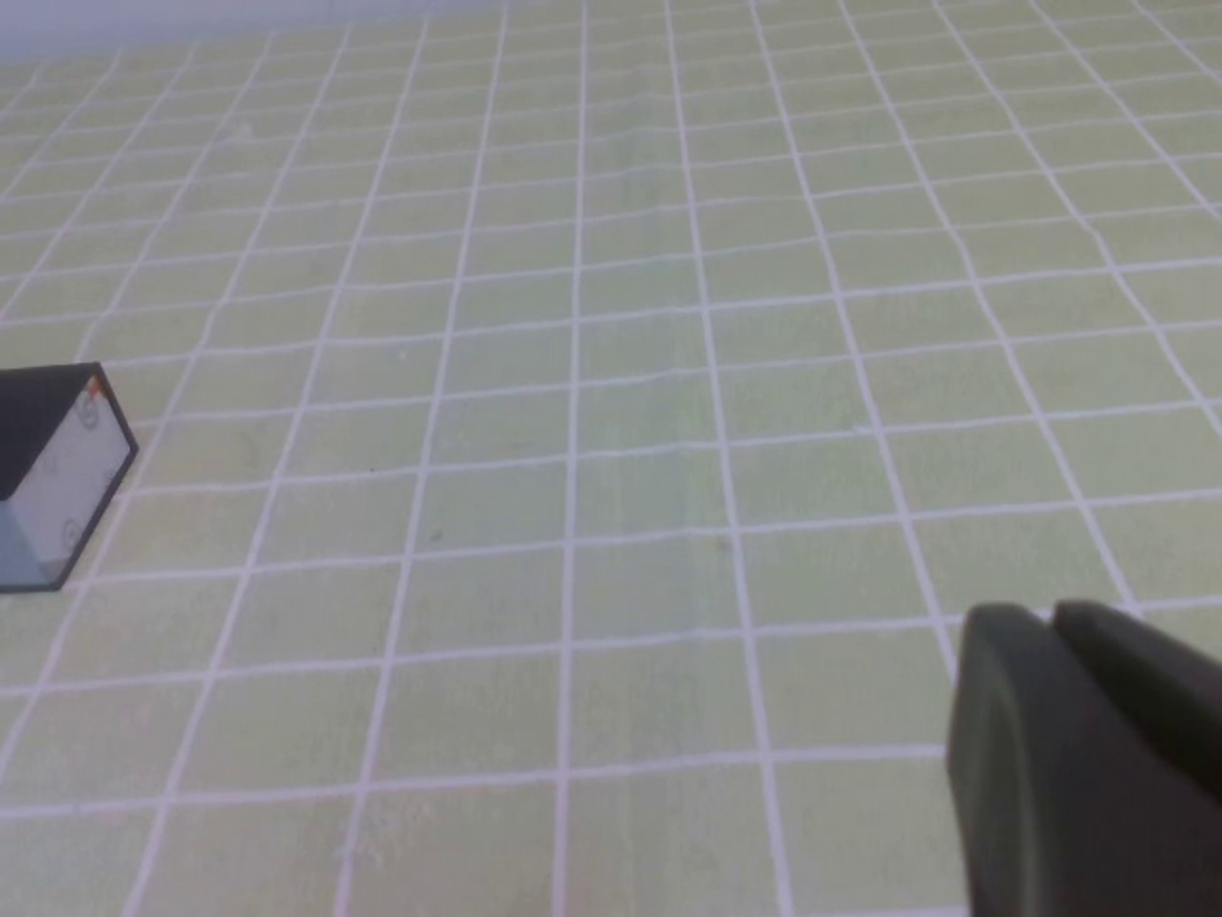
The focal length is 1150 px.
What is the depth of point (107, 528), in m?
0.372
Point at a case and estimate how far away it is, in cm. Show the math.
Pixel: (56, 474)
Opposite edges: (69, 365), (69, 574)
Size in pixels = 574 - 365 = 209 px
True size ~ 6.7 cm
Distance from the camera = focal length * true size / size in pixels = 1150 * 6.7 / 209 = 36.9 cm
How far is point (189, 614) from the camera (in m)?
0.339
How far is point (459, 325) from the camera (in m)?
0.445
